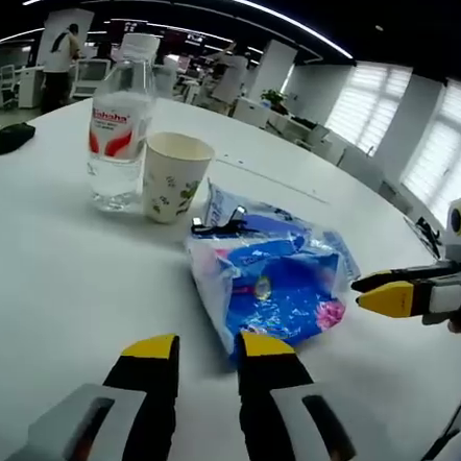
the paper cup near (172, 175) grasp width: 5.4 cm
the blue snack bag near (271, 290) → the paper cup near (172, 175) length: 12.7 cm
